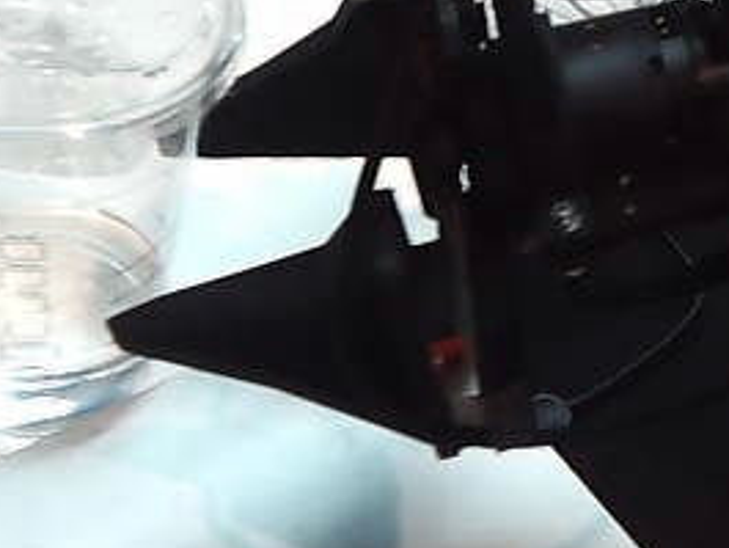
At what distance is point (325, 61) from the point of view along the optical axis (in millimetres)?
351

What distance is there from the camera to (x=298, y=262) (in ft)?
0.971

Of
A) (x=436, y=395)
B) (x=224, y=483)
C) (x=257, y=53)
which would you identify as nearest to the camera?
(x=436, y=395)

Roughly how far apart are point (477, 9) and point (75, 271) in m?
0.121

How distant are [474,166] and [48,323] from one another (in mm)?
123

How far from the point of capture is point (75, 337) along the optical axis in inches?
13.43

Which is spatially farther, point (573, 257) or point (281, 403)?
point (281, 403)

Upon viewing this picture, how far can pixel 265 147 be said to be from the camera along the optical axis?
365 mm

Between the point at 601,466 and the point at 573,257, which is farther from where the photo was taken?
the point at 601,466

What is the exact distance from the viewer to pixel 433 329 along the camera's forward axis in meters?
0.278

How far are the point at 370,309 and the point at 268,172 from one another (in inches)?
7.78

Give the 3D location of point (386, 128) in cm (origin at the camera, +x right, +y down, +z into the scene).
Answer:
(0.5, -3.3, 28.0)

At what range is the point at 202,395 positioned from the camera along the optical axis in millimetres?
381

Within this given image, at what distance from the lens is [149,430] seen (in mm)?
370

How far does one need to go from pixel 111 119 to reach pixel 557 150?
0.333ft

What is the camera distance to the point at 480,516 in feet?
1.213

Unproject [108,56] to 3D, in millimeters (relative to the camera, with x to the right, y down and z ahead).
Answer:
(-59, -51, 292)

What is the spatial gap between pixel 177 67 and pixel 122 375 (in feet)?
0.370

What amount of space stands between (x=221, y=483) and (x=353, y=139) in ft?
0.343

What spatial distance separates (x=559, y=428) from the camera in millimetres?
404

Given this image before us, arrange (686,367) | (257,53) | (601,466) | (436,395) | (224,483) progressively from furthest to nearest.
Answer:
(257,53) → (686,367) → (601,466) → (224,483) → (436,395)

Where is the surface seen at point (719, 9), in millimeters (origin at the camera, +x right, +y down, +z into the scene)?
(85, -63, 290)
